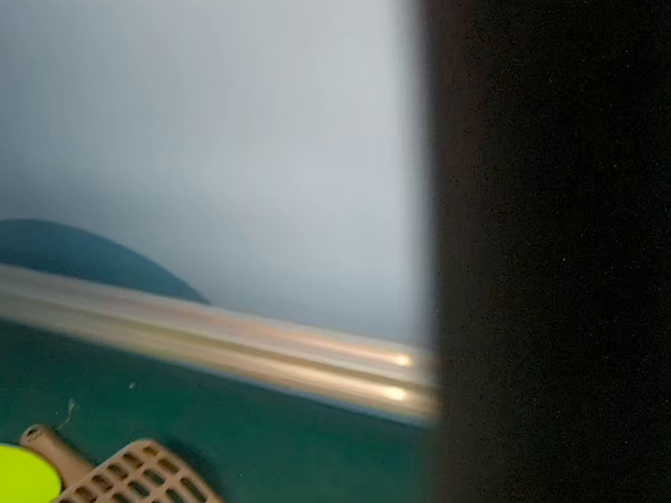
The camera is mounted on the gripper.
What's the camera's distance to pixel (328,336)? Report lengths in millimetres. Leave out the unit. 392
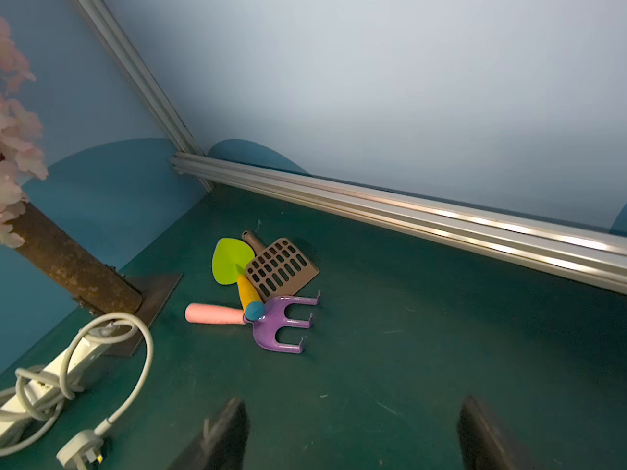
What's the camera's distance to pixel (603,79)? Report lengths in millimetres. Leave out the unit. 216
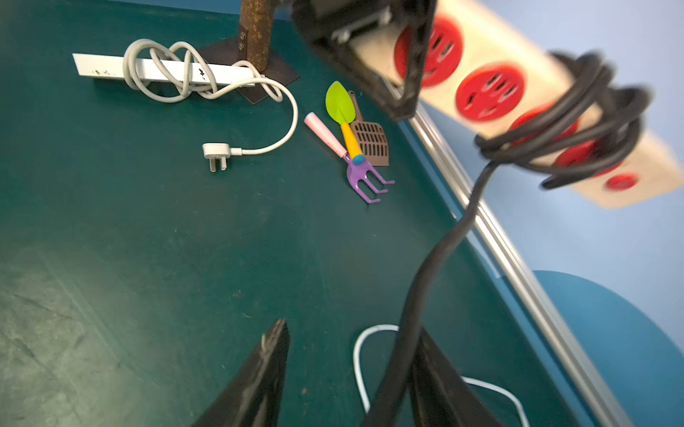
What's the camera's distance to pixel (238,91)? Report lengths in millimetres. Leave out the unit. 454
